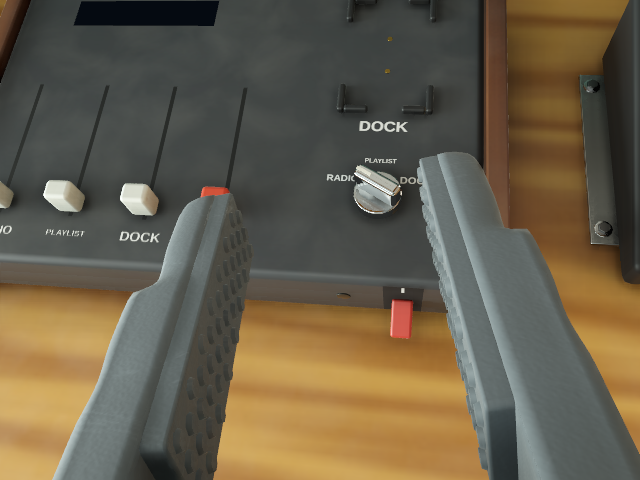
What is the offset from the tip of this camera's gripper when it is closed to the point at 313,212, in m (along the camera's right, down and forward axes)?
(-0.007, -0.004, 0.276)

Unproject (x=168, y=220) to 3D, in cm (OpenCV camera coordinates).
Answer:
(-10.4, -1.3, 42.0)

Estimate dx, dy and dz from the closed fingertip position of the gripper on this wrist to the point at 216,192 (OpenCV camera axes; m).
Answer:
(-0.070, -0.017, 0.262)

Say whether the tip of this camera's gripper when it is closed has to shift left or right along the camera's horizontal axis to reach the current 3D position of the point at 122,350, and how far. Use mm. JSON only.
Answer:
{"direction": "left", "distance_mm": 31}

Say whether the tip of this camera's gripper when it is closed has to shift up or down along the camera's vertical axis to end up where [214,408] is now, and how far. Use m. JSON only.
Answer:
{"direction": "down", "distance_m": 0.039}

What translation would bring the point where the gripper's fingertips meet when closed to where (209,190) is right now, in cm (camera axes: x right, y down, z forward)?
(-7.4, -1.8, 26.3)

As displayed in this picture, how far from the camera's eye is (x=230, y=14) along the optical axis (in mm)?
488

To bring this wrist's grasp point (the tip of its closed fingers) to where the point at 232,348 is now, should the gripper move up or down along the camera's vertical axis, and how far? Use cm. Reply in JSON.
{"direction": "down", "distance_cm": 3.3}

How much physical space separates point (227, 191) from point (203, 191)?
16 millimetres

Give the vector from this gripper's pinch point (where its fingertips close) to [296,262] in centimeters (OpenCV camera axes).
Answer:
(-1.8, 2.9, 26.3)

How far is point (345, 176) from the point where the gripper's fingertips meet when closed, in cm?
28.6

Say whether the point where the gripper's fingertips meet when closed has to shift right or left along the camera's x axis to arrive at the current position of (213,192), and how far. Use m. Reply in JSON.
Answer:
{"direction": "left", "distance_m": 0.072}

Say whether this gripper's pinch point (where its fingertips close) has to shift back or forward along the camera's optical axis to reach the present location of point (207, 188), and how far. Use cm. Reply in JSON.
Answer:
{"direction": "forward", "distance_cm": 26.4}

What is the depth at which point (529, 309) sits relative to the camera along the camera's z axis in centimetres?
7.6

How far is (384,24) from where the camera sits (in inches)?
18.38

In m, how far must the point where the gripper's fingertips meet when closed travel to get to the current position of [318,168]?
0.291

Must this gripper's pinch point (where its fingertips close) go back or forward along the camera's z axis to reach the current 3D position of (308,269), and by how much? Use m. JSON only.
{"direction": "forward", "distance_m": 0.260}

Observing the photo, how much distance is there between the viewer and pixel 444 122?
42.7cm
